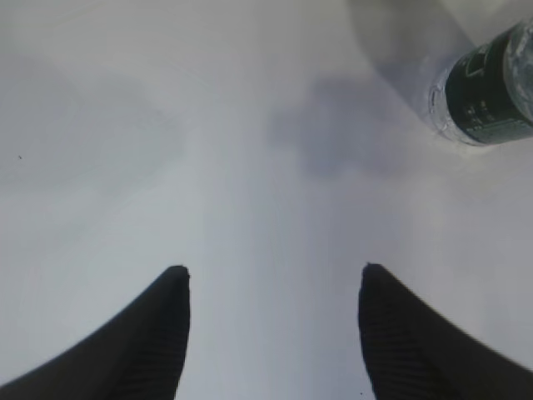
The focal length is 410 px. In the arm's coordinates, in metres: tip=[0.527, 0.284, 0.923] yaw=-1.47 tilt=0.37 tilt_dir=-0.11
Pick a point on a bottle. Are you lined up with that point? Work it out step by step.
Bottle: at (481, 97)
Where the gripper would land: (253, 234)
Error right in the image ≈ 0.114 m
Error up in the image ≈ 0.078 m
Image right, in the arm's axes = (cos(yaw), sin(yaw)) = (cos(-1.47), sin(-1.47)) = (0.101, -0.995)
Image up, in the arm's axes = (-sin(yaw), cos(yaw)) = (0.995, 0.101)
Move = error right × image right + error up × image up = 0.114 × (0.101, -0.995) + 0.078 × (0.995, 0.101) = (0.089, -0.106) m
Goal = tip + move = (0.527, 0.284) + (0.089, -0.106) = (0.616, 0.178) m
Length of the move = √(0.089² + (-0.106)²) = 0.138 m
Lined up (within 0.02 m)? 0.138 ≥ 0.02, so no
